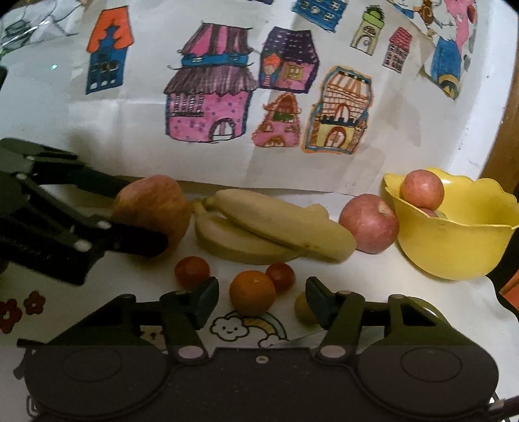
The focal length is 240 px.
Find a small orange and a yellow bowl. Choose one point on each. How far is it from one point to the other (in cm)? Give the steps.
Small orange: pixel (251, 291), depth ≈ 16.1 cm
Yellow bowl: pixel (464, 246), depth ≈ 18.8 cm
Offset in the image plane ≈ 21.8 cm
Depth offset = 18.8 - 16.1 = 2.7 cm
Straight-line distance = √(offset in the image plane² + depth offset²) = √(21.8² + 2.7²) = 22.0 cm
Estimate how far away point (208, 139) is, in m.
0.211
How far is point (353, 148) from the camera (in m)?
0.271
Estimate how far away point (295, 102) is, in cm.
21.3
